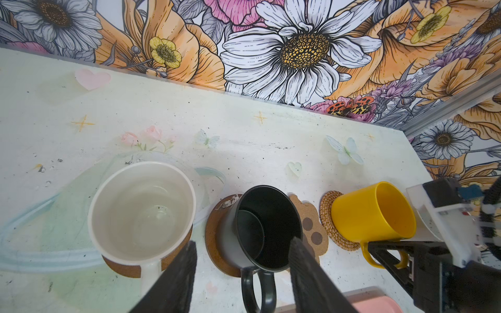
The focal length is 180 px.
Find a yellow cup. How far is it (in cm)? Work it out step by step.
Location: (371, 213)
Edge pixels: (352, 241), (401, 192)
Size in the image = √((401 − 352)² + (241 − 192)²) = 69 px
Actual size ≈ 11.2 cm
Depth = focal length × actual size ÷ size in the image = 180 × 11.2 ÷ 69 = 29.2 cm
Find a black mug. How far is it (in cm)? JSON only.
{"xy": [260, 225], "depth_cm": 28.0}
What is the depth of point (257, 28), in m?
0.334
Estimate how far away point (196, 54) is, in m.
0.364
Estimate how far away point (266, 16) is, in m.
0.318
